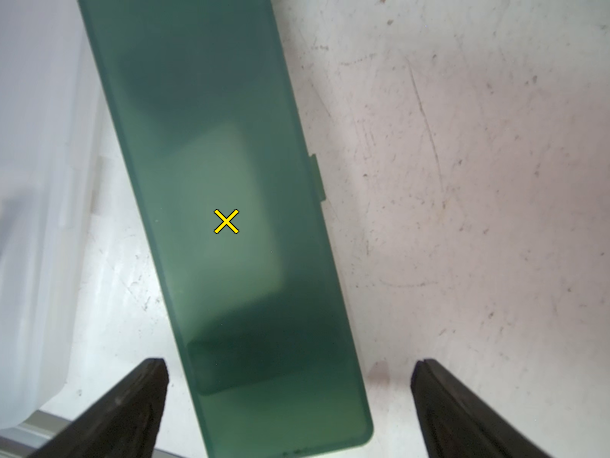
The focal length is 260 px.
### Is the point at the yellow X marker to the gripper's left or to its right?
left

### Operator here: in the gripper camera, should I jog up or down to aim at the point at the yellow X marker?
up

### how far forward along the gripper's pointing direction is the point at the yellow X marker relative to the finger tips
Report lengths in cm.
3.0 centimeters

